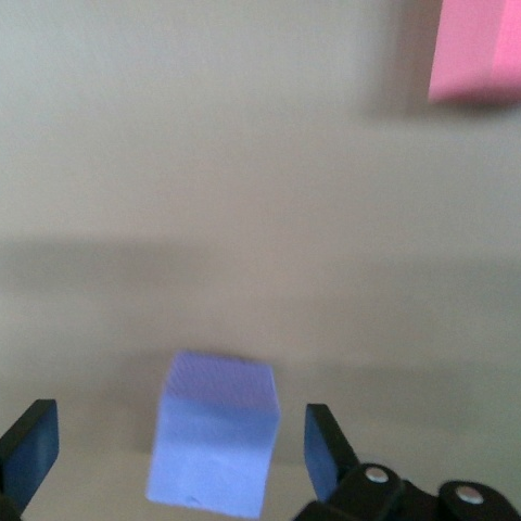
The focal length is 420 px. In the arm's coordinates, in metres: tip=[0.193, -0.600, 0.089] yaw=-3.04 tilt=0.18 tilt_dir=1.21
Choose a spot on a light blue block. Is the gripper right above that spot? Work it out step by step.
Light blue block: pixel (218, 420)
Going straight down, the gripper lands at: (203, 328)
Gap right in the image ≈ 0.013 m
Gap up in the image ≈ -0.022 m
Image right, in the arm's axes = (cos(yaw), sin(yaw)) = (cos(-3.04), sin(-3.04)) = (-0.995, -0.101)
Image up, in the arm's axes = (-sin(yaw), cos(yaw)) = (0.101, -0.995)
Move = gap right * image right + gap up * image up = 0.013 * (-0.995, -0.101) + (-0.022) * (0.101, -0.995) = (-0.015, 0.021) m
Target = tip + move = (0.193, -0.600) + (-0.015, 0.021) = (0.178, -0.579) m
Distance to move = sqrt((-0.015)^2 + 0.021^2) = 0.026 m
Lined up (within 0.02 m)? 0.026 >= 0.02, so no
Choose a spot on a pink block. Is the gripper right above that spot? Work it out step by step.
Pink block: pixel (493, 53)
Going straight down, the gripper lands at: (203, 328)
Gap right in the image ≈ 0.118 m
Gap up in the image ≈ 0.136 m
Image right, in the arm's axes = (cos(yaw), sin(yaw)) = (cos(-3.04), sin(-3.04)) = (-0.995, -0.101)
Image up, in the arm's axes = (-sin(yaw), cos(yaw)) = (0.101, -0.995)
Move = gap right * image right + gap up * image up = 0.118 * (-0.995, -0.101) + 0.136 * (0.101, -0.995) = (-0.104, -0.147) m
Target = tip + move = (0.193, -0.600) + (-0.104, -0.147) = (0.089, -0.747) m
Distance to move = sqrt((-0.104)^2 + (-0.147)^2) = 0.180 m
Lined up (within 0.02 m)? 0.180 >= 0.02, so no
